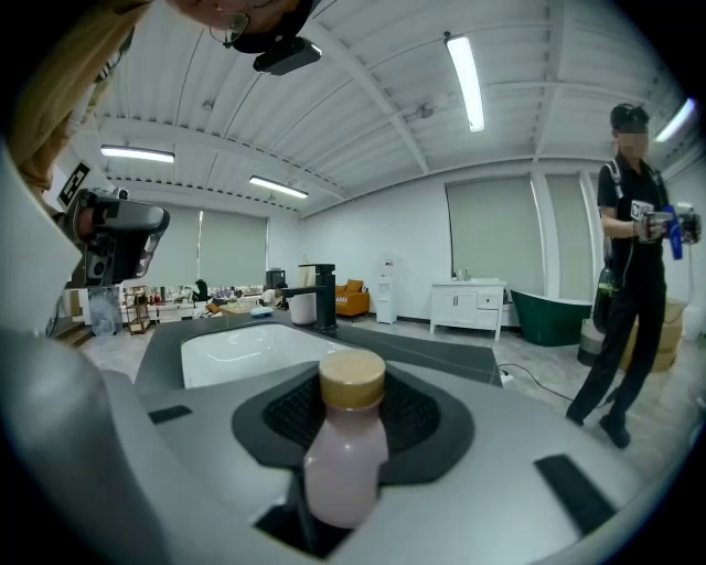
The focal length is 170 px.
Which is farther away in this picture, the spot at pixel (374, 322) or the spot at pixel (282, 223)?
spot at pixel (282, 223)
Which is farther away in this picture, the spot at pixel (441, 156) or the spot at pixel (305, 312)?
spot at pixel (441, 156)
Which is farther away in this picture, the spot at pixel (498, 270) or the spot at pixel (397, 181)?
spot at pixel (397, 181)
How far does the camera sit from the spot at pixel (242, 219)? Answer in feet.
12.0
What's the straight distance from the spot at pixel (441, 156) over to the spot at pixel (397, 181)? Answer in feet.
3.0
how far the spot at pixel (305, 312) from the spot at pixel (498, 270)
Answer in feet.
9.6
